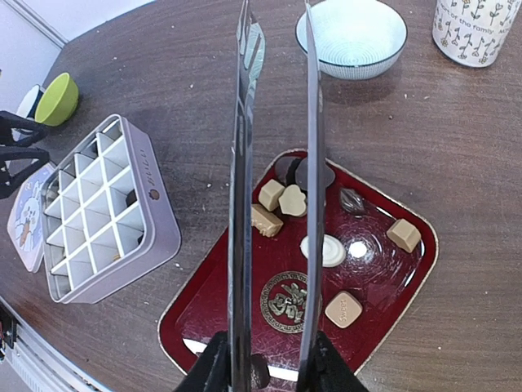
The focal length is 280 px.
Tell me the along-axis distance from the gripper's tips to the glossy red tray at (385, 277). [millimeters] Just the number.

102

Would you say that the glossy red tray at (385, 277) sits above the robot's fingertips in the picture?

yes

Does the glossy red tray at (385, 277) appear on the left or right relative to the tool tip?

right

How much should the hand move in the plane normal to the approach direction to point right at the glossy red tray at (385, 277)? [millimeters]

right by 99, down by 61

